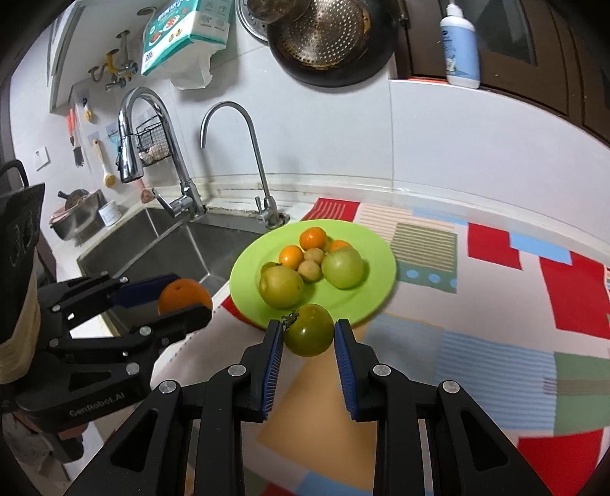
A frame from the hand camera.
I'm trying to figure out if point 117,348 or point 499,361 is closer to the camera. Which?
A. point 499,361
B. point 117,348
B.
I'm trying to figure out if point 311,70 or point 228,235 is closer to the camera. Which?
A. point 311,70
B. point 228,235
A.
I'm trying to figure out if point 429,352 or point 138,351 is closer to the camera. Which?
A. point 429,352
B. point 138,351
B.
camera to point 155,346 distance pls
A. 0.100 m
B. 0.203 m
A.
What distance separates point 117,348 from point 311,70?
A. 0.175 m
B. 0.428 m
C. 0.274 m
B.
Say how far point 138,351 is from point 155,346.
0.011 m
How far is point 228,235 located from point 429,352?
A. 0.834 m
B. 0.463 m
B.
